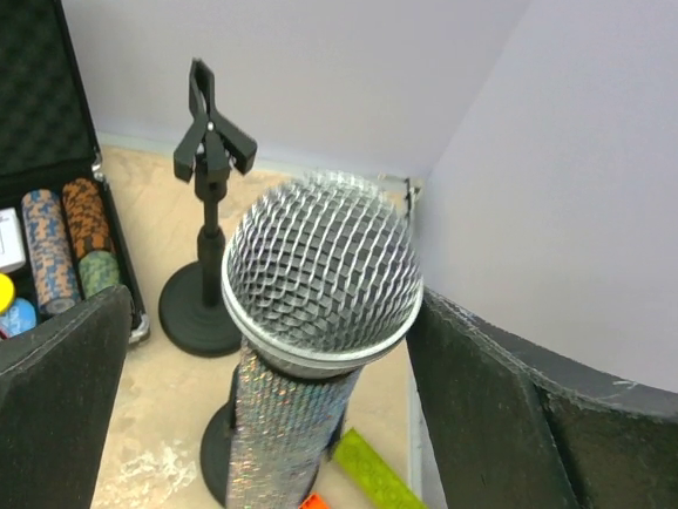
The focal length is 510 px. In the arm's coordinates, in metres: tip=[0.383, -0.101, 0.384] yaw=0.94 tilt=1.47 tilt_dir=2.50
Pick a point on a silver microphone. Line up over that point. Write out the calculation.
Silver microphone: at (320, 265)
Spot straight below the gripper: (263, 324)
Offset right in the image ≈ 0.012 m
Offset up in the image ≈ 0.002 m
Image right, in the arm's axes = (cos(yaw), sin(yaw)) = (cos(0.94), sin(0.94)) = (0.590, 0.808)
Image up, in the arm's axes = (-sin(yaw), cos(yaw)) = (-0.808, 0.590)
Move = offset right × image right + offset up × image up = 0.012 × (0.590, 0.808) + 0.002 × (-0.808, 0.590) = (0.005, 0.011) m
New position = tip + move = (0.383, -0.101) + (0.005, 0.011) = (0.388, -0.090) m
Length of the move = √(0.005² + 0.011²) = 0.012 m
Lined up already (within 0.02 m)? 0.012 < 0.02, so yes
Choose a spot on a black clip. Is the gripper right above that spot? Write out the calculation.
Black clip: at (228, 144)
Spot straight below the gripper: (263, 324)
Offset right in the image ≈ -0.016 m
Offset up in the image ≈ 0.171 m
Image right, in the arm's axes = (cos(yaw), sin(yaw)) = (cos(0.94), sin(0.94)) = (0.590, 0.808)
Image up, in the arm's axes = (-sin(yaw), cos(yaw)) = (-0.808, 0.590)
Move = offset right × image right + offset up × image up = -0.016 × (0.590, 0.808) + 0.171 × (-0.808, 0.590) = (-0.148, 0.088) m
New position = tip + move = (0.383, -0.101) + (-0.148, 0.088) = (0.235, -0.013) m
Length of the move = √((-0.148)² + 0.088²) = 0.172 m
Lined up (within 0.02 m)? 0.172 ≥ 0.02, so no
